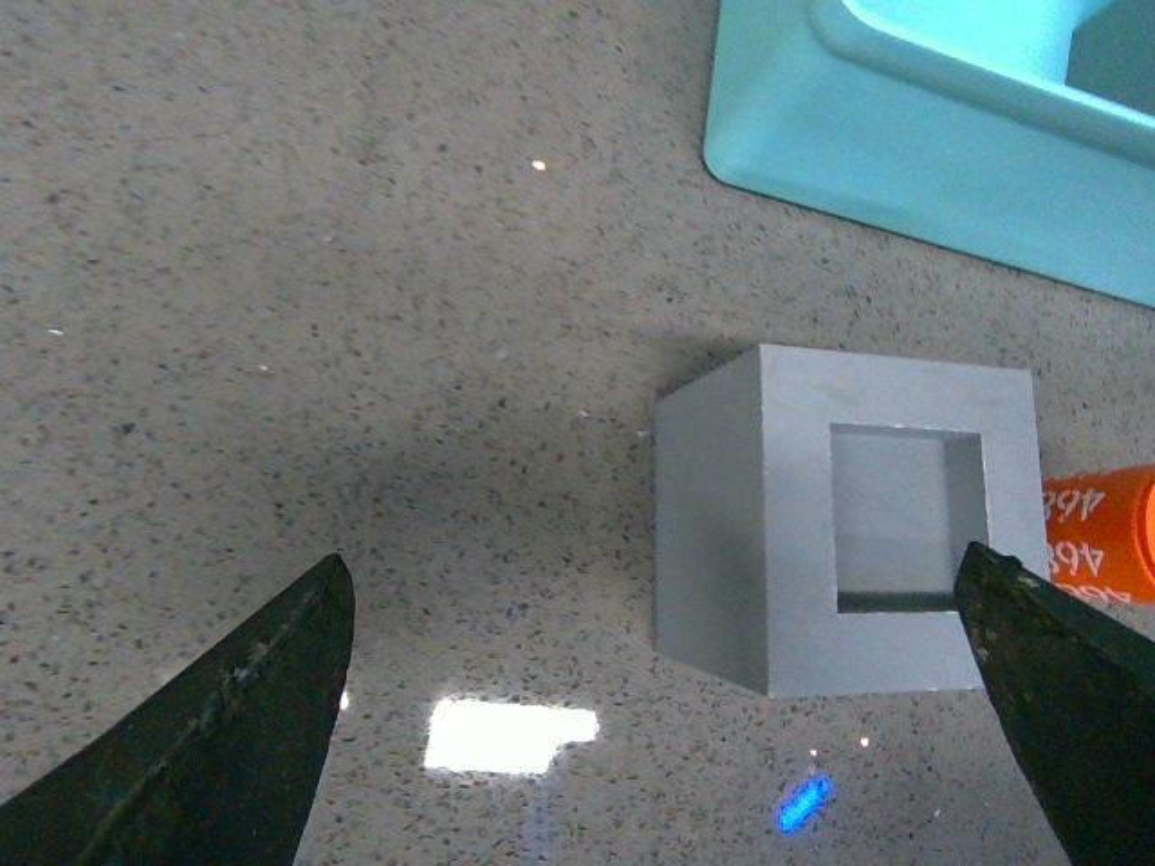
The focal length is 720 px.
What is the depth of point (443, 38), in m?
0.27
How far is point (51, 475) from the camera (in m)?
0.21
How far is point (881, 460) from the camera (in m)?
0.21
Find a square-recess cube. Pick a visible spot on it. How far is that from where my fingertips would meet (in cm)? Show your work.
Where the fingertips would meet: at (649, 574), depth ≈ 10.2 cm
Square-recess cube: at (760, 540), depth ≈ 18.3 cm
Forward = object depth − fingertip depth = 18.3 − 10.2 = 8.1 cm
Right of the fingertips ≈ 3.7 cm
Down from the fingertips ≈ 0.6 cm
Total distance = √(forward² + right² + down²) = √(8.1² + 3.7² + 0.6²) = 8.9 cm
